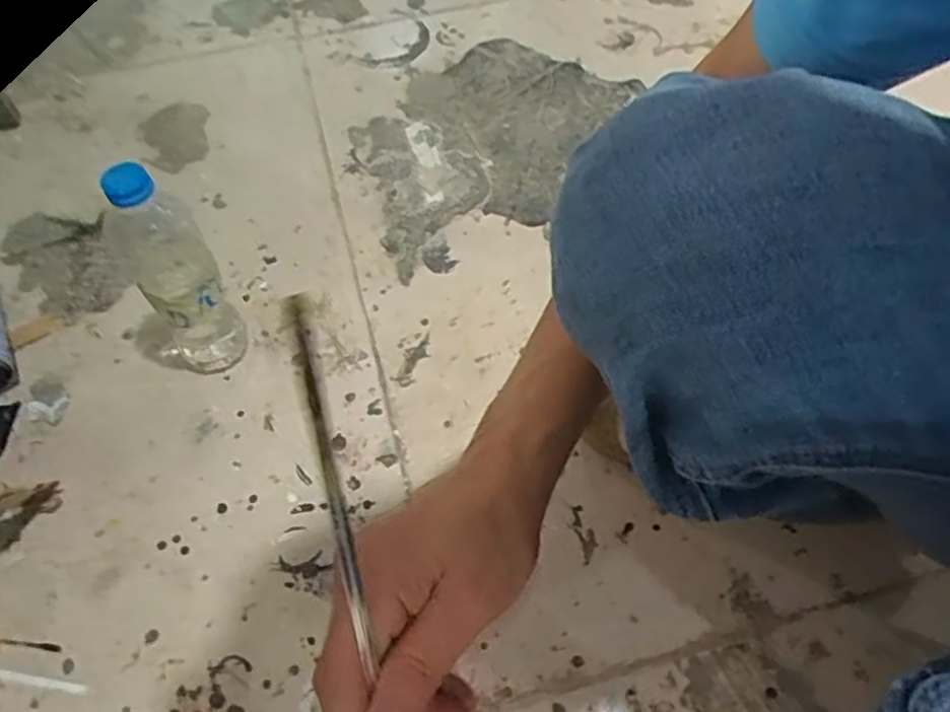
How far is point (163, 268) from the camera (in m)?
0.55
